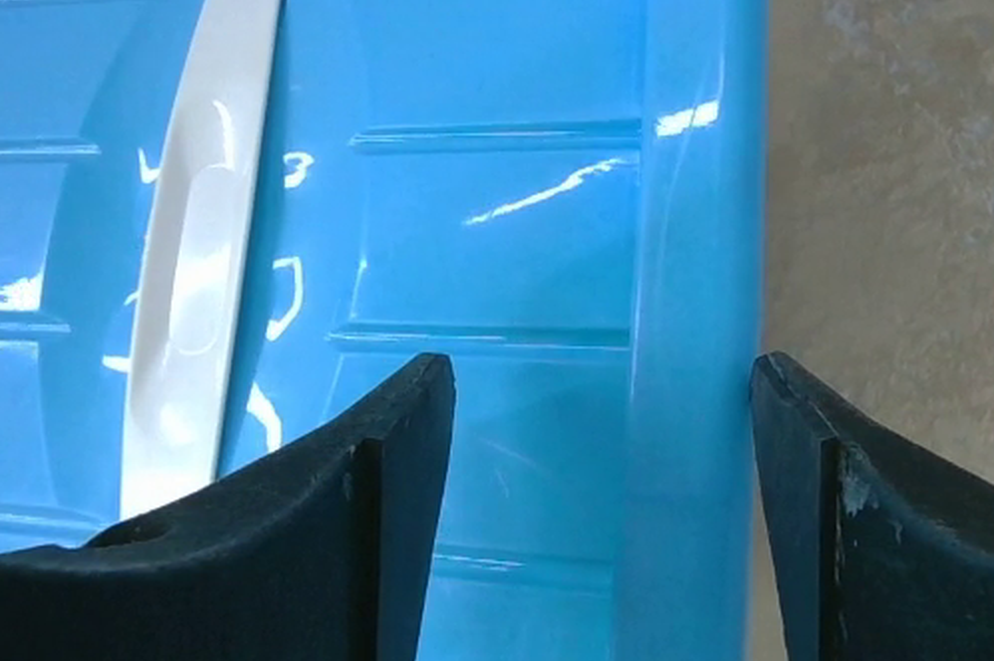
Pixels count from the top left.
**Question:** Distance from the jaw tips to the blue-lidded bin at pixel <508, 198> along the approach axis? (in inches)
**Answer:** About 1.6 in.

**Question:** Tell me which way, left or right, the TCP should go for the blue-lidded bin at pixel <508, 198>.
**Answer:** Left.

